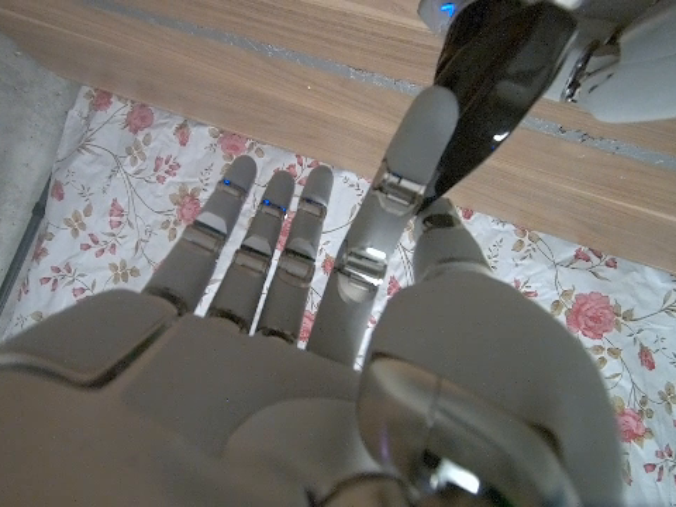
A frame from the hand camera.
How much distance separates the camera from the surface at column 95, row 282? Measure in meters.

0.588 m

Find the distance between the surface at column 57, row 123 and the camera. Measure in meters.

0.634 m

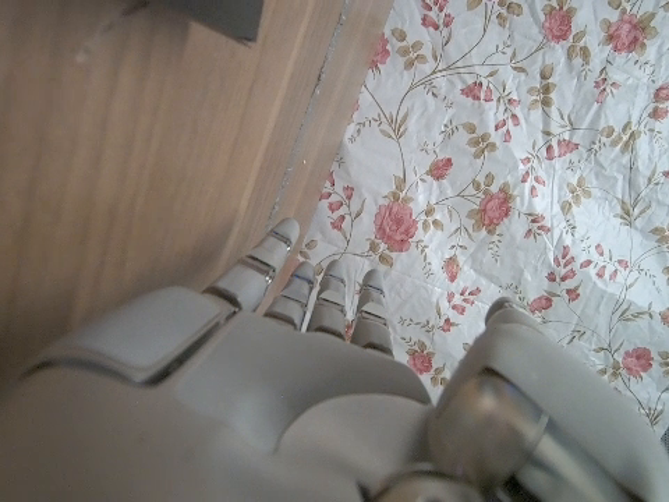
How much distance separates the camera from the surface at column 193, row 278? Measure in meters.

0.178 m

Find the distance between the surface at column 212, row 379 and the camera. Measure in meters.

0.061 m

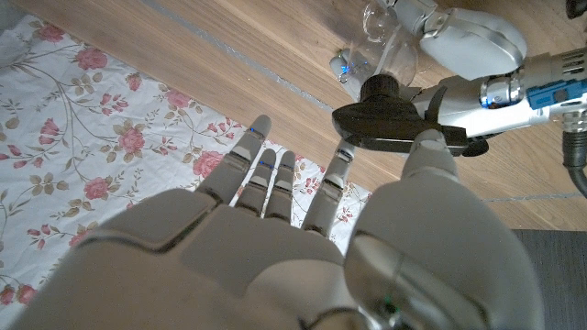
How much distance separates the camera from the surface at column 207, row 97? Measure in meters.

0.543 m

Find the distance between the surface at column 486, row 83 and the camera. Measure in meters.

0.173 m

